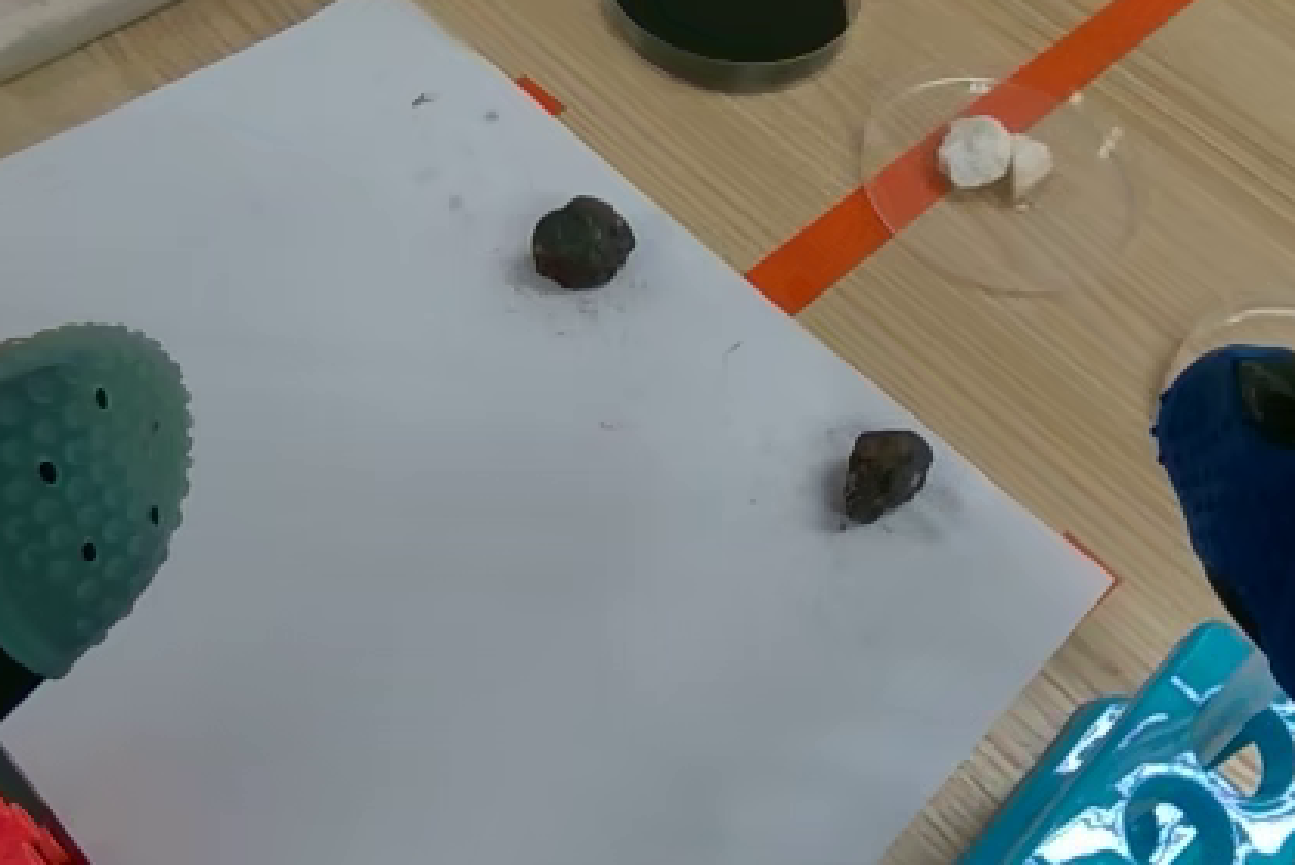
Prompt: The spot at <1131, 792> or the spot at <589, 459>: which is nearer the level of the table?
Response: The spot at <589, 459>

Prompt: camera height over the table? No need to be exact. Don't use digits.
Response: Eleven inches

